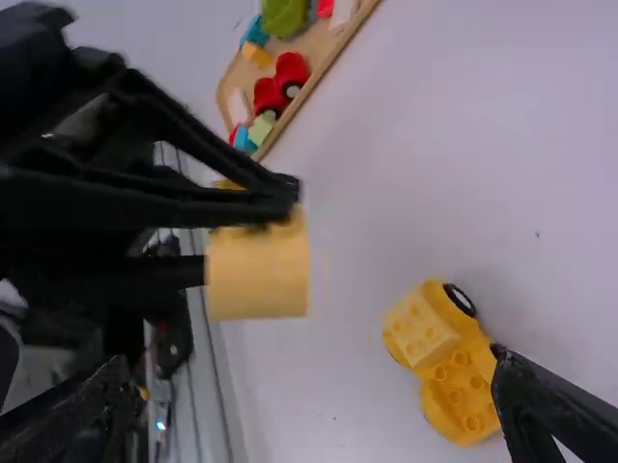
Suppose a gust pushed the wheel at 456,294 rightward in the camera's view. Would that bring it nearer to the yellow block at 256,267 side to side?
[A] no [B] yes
[A]
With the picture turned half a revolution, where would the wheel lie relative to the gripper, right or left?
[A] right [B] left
[B]
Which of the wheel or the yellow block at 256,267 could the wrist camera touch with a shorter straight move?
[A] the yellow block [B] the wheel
[A]
